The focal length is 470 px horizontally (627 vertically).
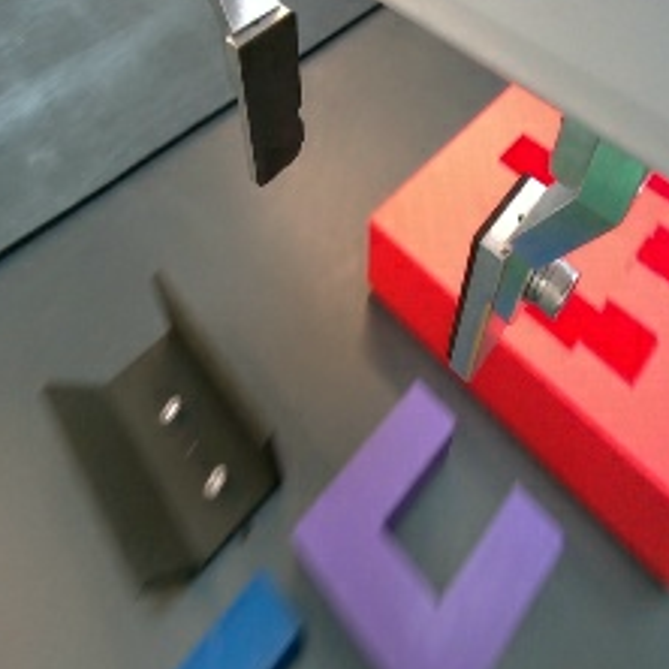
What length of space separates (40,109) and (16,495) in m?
0.239

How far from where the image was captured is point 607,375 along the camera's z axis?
0.816ft

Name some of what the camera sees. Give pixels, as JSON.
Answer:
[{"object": "red board", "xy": [607, 363]}]

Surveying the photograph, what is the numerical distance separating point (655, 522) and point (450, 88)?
0.347 metres

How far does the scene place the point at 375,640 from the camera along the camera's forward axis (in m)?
0.216

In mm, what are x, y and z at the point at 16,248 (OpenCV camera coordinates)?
(-259, -53, 382)

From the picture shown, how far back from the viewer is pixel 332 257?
36.7cm

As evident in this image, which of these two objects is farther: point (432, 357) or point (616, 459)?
point (432, 357)

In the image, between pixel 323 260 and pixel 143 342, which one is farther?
pixel 323 260

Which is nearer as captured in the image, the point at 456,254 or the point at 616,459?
the point at 616,459

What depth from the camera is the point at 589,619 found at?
0.244 metres

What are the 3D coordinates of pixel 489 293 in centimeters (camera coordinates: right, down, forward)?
(3.9, -0.8, 11.9)

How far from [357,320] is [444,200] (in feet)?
0.283

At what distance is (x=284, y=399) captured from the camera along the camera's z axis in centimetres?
31.1

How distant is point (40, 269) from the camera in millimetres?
371

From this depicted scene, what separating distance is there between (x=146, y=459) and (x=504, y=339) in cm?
21.9

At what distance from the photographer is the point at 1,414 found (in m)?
0.312

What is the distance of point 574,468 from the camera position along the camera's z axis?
26.1cm
